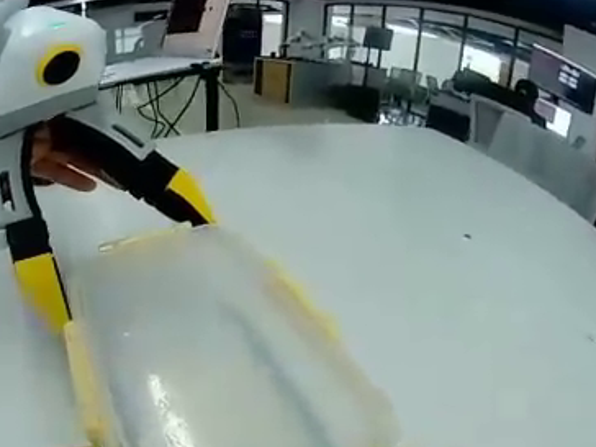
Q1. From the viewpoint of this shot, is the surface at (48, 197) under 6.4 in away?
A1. nope

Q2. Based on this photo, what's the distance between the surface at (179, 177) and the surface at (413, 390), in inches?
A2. 8.5

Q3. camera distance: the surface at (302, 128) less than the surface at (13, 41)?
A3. nope

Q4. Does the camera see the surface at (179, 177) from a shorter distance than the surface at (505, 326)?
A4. yep

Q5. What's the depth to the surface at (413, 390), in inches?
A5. 8.3

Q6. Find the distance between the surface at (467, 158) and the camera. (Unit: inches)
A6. 32.5

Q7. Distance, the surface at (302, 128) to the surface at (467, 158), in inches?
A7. 17.2

